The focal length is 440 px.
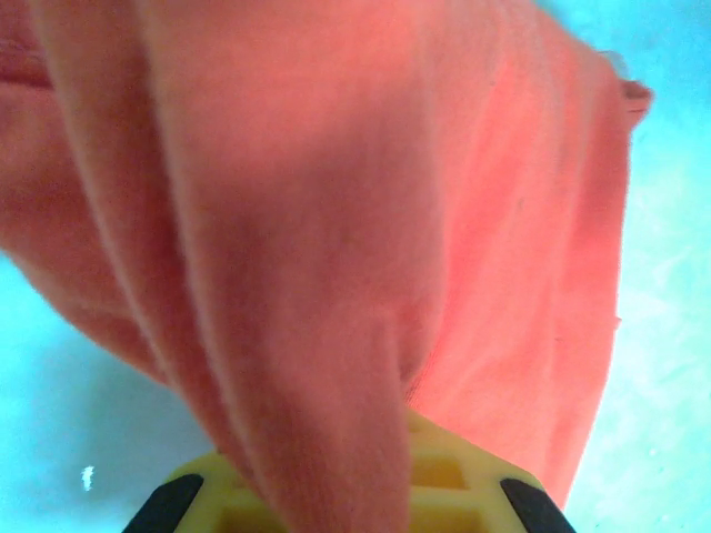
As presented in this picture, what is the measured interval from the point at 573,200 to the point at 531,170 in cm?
3.1

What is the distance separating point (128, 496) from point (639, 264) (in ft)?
0.752

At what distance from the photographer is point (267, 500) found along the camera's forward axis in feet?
0.195

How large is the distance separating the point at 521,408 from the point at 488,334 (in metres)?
0.045

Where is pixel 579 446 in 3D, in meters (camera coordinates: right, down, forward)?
(0.112, 0.086, 0.210)

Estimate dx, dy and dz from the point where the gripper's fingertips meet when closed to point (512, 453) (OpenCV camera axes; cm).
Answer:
(7.0, 4.5, 9.4)

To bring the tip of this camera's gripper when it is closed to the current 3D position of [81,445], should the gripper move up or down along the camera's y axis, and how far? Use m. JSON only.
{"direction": "down", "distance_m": 0.020}

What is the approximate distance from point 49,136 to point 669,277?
25.5 centimetres

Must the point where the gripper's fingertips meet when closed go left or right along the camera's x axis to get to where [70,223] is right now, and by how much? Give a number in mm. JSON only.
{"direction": "left", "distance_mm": 67}

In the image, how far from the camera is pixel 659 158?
0.191 metres

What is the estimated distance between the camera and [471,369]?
164 millimetres

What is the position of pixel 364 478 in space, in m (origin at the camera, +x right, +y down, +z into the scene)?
(0.002, 0.031, 0.064)

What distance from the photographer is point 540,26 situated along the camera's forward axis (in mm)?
147

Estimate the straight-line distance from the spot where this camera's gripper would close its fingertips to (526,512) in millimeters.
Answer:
44

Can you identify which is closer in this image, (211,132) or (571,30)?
(211,132)

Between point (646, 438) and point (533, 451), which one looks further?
point (646, 438)

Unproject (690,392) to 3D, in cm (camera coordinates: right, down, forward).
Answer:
(18.9, 6.8, 23.9)

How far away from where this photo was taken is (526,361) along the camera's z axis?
7.08 inches

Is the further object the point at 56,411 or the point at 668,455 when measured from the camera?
the point at 668,455

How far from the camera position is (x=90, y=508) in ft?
0.451

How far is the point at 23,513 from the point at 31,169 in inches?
4.09

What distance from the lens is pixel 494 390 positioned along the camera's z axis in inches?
6.86

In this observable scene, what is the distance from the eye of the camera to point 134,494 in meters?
0.142

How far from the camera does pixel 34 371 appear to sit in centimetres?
12.3

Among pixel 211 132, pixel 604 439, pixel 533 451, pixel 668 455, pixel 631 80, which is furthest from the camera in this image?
pixel 668 455

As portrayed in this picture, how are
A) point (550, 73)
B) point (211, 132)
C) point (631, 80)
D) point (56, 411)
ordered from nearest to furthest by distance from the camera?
point (211, 132) → point (56, 411) → point (550, 73) → point (631, 80)
